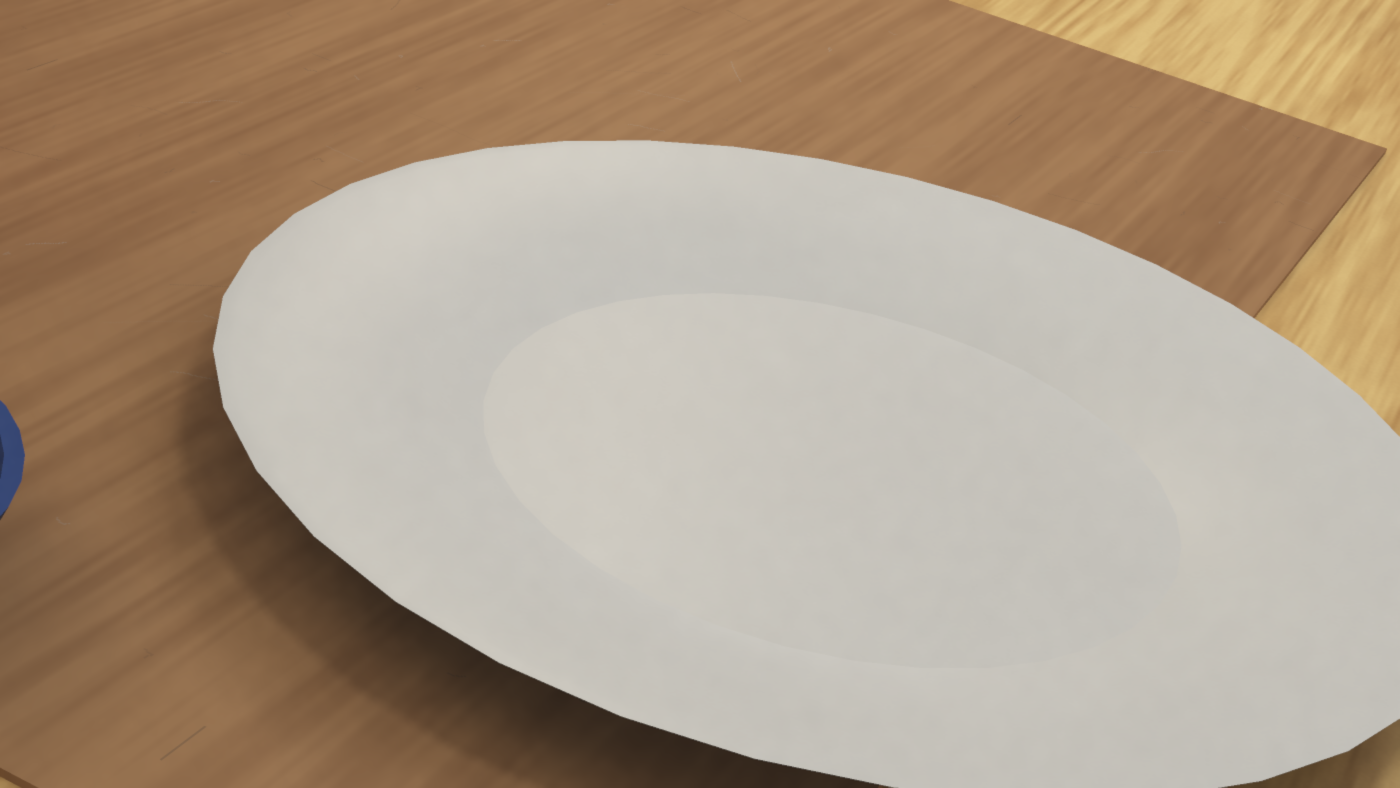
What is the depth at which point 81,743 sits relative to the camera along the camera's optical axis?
0.338 meters

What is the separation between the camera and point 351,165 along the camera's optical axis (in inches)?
20.76

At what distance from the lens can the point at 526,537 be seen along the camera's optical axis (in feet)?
1.293

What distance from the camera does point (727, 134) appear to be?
58.5 centimetres

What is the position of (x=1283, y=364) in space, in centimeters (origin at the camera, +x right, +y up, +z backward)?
(11.9, 0.6, -49.0)

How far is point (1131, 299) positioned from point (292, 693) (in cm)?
22.5

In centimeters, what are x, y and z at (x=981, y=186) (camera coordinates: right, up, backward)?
(6.9, 5.1, -58.6)

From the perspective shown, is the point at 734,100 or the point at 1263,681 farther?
the point at 734,100

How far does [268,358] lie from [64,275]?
0.218 ft

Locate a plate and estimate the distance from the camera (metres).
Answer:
(828, 466), 0.440 metres

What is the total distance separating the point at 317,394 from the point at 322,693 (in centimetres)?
6.9

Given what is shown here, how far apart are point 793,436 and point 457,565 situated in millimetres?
96

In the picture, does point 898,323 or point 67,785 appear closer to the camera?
point 67,785

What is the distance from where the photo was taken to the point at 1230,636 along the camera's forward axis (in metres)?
0.403

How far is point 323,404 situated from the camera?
407 millimetres

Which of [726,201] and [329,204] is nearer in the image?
[329,204]

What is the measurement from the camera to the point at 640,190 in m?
0.512

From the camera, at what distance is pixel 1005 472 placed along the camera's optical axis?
1.480 ft
